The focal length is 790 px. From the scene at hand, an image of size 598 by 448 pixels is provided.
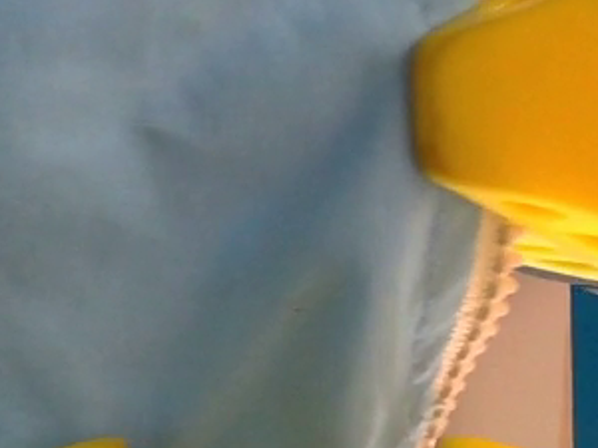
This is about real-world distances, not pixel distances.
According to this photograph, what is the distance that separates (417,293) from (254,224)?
0.020m

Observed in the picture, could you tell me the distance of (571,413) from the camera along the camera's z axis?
757mm

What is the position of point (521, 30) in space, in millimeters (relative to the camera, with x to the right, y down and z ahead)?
(22, -20, 79)

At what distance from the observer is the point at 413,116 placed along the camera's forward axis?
8.4 cm

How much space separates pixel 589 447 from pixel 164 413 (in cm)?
73.5

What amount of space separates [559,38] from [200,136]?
0.132 ft

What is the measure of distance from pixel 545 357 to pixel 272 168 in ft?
2.416

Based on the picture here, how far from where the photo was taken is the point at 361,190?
0.087 m

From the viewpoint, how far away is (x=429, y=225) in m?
0.088

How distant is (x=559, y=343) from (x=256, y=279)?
2.410 ft

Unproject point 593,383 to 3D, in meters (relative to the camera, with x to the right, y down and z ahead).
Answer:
(0.276, 0.149, 0.754)

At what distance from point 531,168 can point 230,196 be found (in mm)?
33

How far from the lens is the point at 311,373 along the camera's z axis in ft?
0.287

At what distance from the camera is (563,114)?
0.079 meters

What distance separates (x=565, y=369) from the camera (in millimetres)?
765

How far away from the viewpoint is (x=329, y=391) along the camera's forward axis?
8.7 cm

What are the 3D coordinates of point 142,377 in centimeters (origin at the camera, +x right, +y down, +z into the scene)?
(-1.9, 1.8, 9.5)

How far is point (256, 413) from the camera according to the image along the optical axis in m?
0.091
